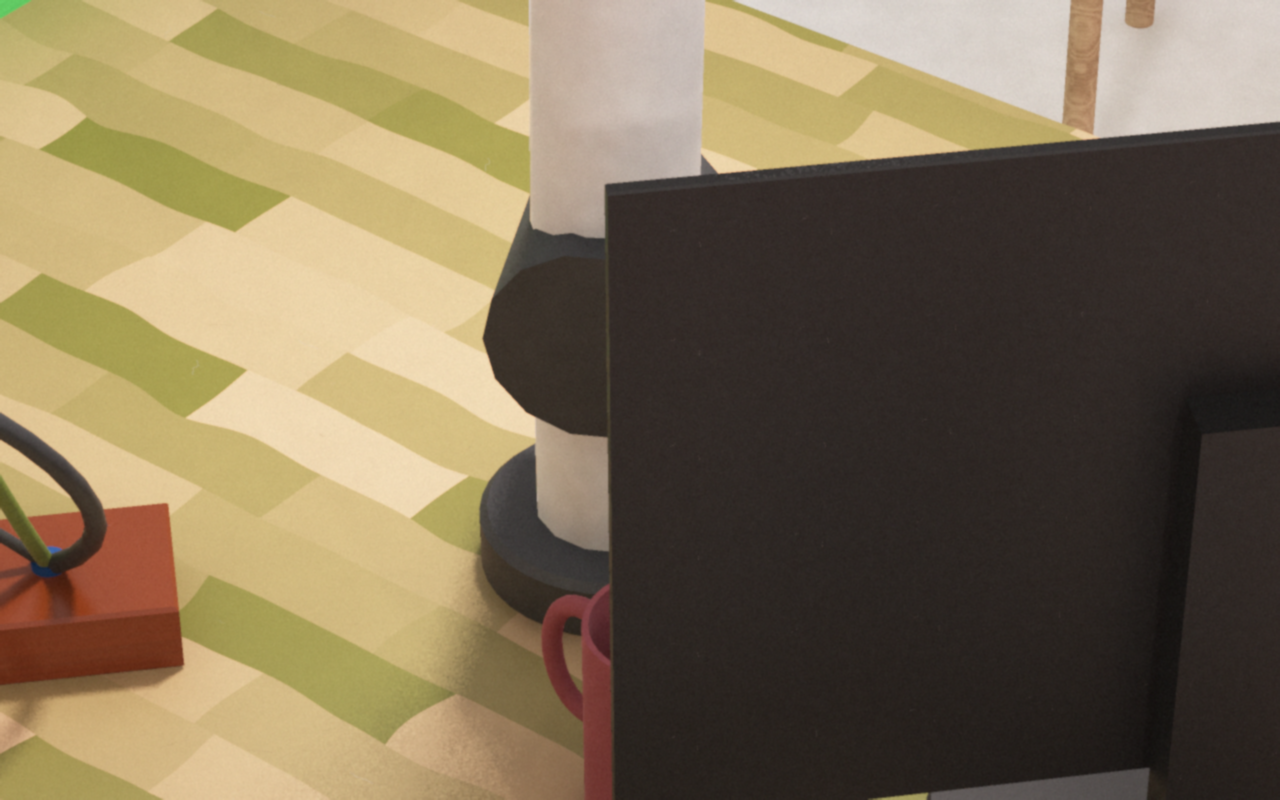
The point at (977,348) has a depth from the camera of 155 centimetres.
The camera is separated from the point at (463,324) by 212 centimetres.
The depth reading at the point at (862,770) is 168 centimetres.
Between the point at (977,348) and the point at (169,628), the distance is 50 centimetres.
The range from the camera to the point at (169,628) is 187 centimetres.
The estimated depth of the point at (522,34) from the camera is 237 centimetres.
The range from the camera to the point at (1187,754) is 167 centimetres.
